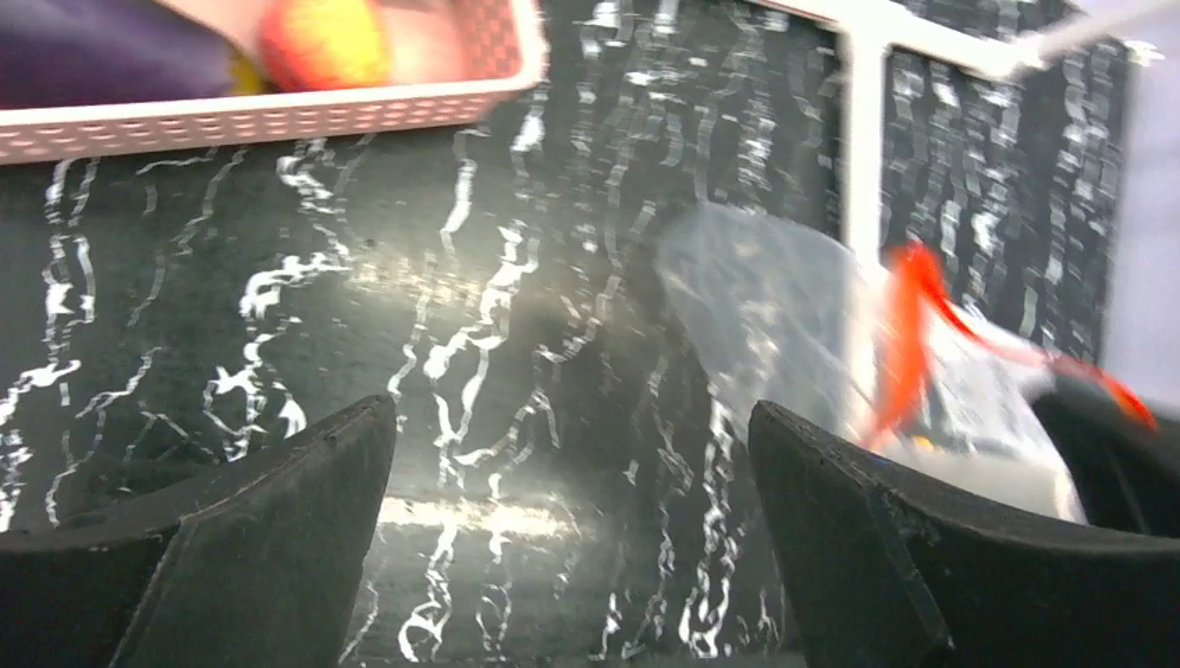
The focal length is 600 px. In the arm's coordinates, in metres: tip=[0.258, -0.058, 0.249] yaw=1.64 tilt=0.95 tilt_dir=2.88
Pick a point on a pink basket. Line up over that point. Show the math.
Pink basket: pixel (59, 132)
Spot straight below the gripper: (409, 369)
Offset right in the picture ~ -0.155 m
Offset up in the picture ~ 0.104 m
Picture right, in the arm's axes = (cos(yaw), sin(yaw)) = (cos(1.64), sin(1.64)) = (-0.069, 0.998)
Picture up, in the arm's axes = (-sin(yaw), cos(yaw)) = (-0.998, -0.069)
Move = offset right * picture right + offset up * picture up = -0.155 * (-0.069, 0.998) + 0.104 * (-0.998, -0.069) = (-0.093, -0.162) m
Target = tip + move = (0.258, -0.058) + (-0.093, -0.162) = (0.165, -0.220) m
Distance to move = sqrt((-0.093)**2 + (-0.162)**2) = 0.187 m
Lined up already (within 0.02 m)? 0.187 >= 0.02, so no
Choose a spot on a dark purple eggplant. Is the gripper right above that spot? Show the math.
Dark purple eggplant: pixel (92, 52)
Spot straight below the gripper: (409, 369)
Offset right in the picture ~ -0.142 m
Offset up in the picture ~ 0.138 m
Picture right, in the arm's axes = (cos(yaw), sin(yaw)) = (cos(1.64), sin(1.64)) = (-0.069, 0.998)
Picture up, in the arm's axes = (-sin(yaw), cos(yaw)) = (-0.998, -0.069)
Move = offset right * picture right + offset up * picture up = -0.142 * (-0.069, 0.998) + 0.138 * (-0.998, -0.069) = (-0.128, -0.151) m
Target = tip + move = (0.258, -0.058) + (-0.128, -0.151) = (0.130, -0.209) m
Distance to move = sqrt((-0.128)**2 + (-0.151)**2) = 0.198 m
Lined up (within 0.02 m)? 0.198 >= 0.02, so no
